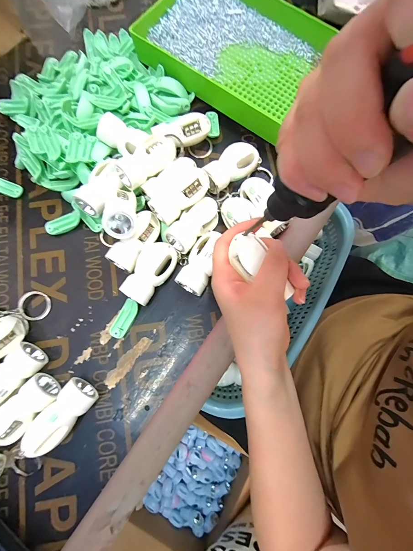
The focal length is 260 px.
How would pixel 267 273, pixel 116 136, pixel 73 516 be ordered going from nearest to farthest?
pixel 267 273
pixel 73 516
pixel 116 136

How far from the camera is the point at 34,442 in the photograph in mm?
208

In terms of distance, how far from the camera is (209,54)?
324mm

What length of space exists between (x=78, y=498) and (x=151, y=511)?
67.5cm

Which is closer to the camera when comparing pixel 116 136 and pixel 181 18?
pixel 116 136

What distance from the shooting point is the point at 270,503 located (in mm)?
222

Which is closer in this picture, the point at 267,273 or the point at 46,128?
the point at 267,273

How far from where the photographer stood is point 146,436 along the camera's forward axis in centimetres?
23.5

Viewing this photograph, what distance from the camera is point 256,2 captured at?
33.0cm

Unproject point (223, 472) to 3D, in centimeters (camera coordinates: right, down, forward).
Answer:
(5.3, 59.2, 74.8)

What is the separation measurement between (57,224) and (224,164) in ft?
0.63

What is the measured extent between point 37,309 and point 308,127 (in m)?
0.28

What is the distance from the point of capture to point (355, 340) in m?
0.30

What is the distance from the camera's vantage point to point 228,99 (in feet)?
0.96

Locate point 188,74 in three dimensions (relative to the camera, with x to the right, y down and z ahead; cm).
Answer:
(-2.1, -22.7, 30.2)

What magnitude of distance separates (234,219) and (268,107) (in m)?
0.16

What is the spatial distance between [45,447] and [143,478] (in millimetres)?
87

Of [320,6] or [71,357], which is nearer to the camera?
[71,357]

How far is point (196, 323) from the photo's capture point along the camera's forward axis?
26.4 centimetres

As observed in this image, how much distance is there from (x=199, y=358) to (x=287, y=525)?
0.528 ft

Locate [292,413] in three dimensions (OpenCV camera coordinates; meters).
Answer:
(0.077, 0.125, 0.226)

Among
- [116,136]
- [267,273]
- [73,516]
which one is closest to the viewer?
[267,273]

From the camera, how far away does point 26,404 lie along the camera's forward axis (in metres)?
0.22
